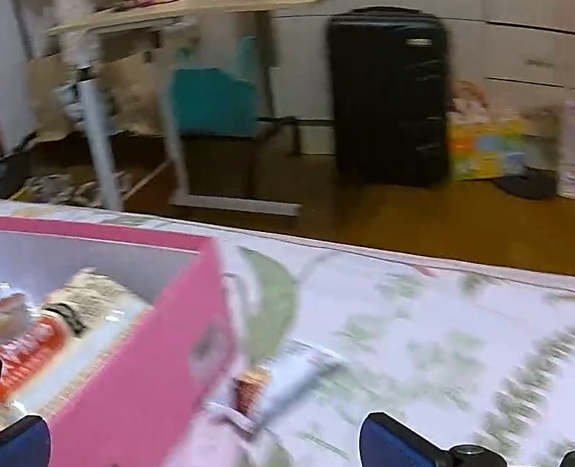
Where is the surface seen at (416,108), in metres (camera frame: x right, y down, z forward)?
(0.391, -0.378, 1.534)

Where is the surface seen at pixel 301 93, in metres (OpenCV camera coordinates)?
(0.057, -0.486, 1.802)

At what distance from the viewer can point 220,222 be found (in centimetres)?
152.7

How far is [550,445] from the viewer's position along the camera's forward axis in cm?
32.1

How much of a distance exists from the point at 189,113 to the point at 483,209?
93.4 cm

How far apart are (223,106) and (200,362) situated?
1.363m

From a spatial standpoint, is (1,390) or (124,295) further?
(124,295)

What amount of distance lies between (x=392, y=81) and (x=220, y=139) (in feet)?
1.875

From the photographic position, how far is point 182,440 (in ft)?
1.162

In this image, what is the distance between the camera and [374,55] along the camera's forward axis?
1476 mm

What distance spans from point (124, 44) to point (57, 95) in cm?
39.5

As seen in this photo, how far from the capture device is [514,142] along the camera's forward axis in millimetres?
1640

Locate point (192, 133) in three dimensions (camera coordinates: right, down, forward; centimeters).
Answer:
(-28.7, -31.4, 162.0)

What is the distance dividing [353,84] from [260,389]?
1.334m

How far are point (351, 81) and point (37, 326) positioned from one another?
136.5 centimetres

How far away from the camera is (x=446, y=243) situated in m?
1.397

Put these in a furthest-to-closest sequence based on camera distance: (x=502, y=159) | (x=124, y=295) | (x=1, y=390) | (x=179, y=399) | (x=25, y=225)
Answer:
(x=502, y=159) > (x=25, y=225) > (x=124, y=295) > (x=179, y=399) > (x=1, y=390)

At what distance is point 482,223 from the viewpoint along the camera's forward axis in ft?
4.849

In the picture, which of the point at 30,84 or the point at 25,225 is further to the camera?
the point at 30,84

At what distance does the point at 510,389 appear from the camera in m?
0.371

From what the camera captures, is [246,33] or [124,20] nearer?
[124,20]

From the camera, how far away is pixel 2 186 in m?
1.250

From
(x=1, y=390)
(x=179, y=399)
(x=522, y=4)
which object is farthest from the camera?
(x=522, y=4)
